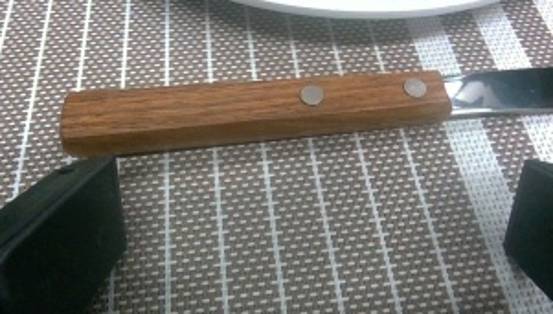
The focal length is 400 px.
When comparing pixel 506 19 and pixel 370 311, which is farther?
pixel 506 19

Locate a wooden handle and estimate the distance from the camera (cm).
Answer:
[256,109], 9.7 cm

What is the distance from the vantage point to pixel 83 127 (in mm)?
93

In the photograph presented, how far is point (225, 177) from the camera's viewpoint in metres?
0.102

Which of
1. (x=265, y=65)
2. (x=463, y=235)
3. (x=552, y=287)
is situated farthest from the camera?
(x=265, y=65)

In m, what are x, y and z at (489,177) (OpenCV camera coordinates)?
(0.055, 0.005, 0.103)

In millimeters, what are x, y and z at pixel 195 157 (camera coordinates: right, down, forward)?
(-21, 0, 104)

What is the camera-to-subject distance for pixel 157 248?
0.307ft

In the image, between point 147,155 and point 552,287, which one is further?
point 147,155

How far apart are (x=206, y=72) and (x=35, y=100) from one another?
0.158ft

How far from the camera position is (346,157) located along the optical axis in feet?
0.343

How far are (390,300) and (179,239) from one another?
51mm

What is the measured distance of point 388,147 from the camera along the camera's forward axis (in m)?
0.106

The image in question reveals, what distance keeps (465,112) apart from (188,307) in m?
0.087

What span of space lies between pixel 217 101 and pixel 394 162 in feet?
0.157

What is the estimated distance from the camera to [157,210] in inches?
3.85

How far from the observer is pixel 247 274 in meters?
0.091

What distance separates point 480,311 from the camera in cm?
8.8
